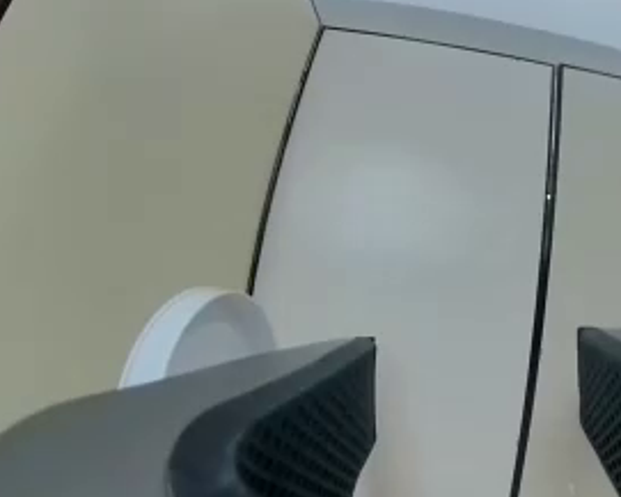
* **point (299,19) distance from lens:** 983 millimeters
* **point (200,65) depth estimate:** 708 millimeters
* **depth at point (592,207):** 805 millimeters
